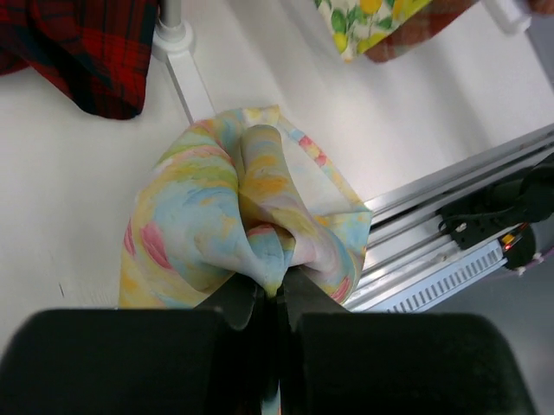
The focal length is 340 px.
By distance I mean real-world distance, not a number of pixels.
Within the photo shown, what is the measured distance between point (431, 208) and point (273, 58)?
326 mm

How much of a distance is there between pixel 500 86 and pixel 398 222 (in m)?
0.345

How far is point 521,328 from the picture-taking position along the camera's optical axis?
0.519 metres

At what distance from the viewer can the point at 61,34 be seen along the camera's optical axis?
0.968ft

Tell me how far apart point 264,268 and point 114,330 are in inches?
2.63

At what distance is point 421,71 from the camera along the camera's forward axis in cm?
55.8

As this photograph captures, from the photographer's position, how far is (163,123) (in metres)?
0.430

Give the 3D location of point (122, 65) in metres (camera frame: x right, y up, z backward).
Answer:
(-0.168, 0.157, -0.361)

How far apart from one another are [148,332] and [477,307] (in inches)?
22.93

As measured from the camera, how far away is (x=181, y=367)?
0.100 ft

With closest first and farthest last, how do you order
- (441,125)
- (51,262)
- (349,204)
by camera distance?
(51,262) < (349,204) < (441,125)

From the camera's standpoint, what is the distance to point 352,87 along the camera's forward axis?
0.516m

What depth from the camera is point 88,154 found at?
400 mm

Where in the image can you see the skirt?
(234, 207)

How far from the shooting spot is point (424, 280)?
48.8cm

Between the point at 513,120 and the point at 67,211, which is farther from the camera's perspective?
the point at 513,120

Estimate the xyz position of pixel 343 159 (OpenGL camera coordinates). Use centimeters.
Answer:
(9.4, 7.4, -48.8)
